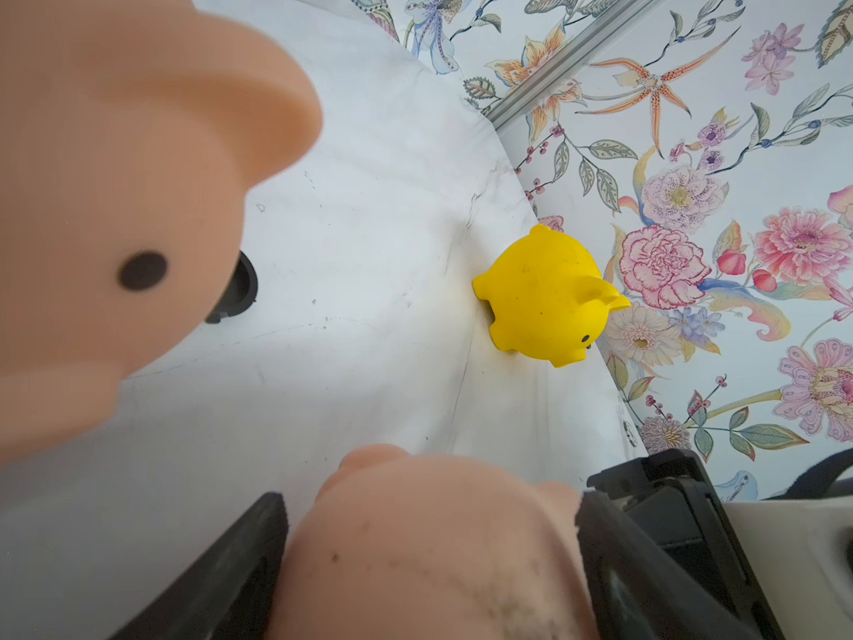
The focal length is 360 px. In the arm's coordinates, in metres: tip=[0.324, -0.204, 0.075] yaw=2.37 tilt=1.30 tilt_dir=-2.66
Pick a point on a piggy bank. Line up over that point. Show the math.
Piggy bank: pixel (546, 289)
Spot straight below the gripper: (289, 546)
Offset right in the picture ≈ 0.146 m
Offset up in the picture ≈ 0.180 m
Picture right, in the arm's axes = (cos(yaw), sin(yaw)) = (cos(2.37), sin(2.37)) = (-0.717, 0.697)
Picture up, in the arm's axes = (-sin(yaw), cos(yaw)) = (-0.697, -0.717)
Move = offset right * picture right + offset up * picture up = 0.146 * (-0.717, 0.697) + 0.180 * (-0.697, -0.717) = (-0.230, -0.027) m
New position = tip + move = (0.324, -0.204) + (-0.230, -0.027) = (0.094, -0.231) m
Distance to move = sqrt((-0.230)^2 + (-0.027)^2) = 0.232 m
Lined up before moving (within 0.02 m)? 0.232 >= 0.02, so no
